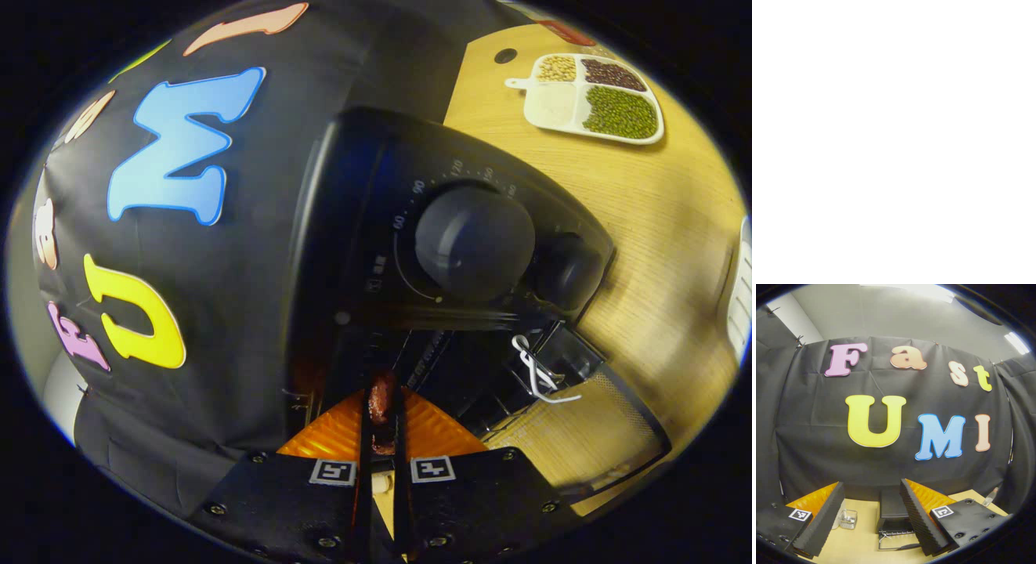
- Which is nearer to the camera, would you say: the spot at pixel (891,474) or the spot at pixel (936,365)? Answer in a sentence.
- Of the spot at pixel (936,365) and the spot at pixel (891,474), the one nearer the lens is the spot at pixel (891,474).
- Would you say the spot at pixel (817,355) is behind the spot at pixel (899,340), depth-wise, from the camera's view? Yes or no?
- No.
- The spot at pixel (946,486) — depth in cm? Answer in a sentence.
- From the lens, the spot at pixel (946,486) is about 76.1 centimetres away.
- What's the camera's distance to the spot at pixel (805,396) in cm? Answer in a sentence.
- From where the picture was taken, the spot at pixel (805,396) is about 63.7 centimetres away.
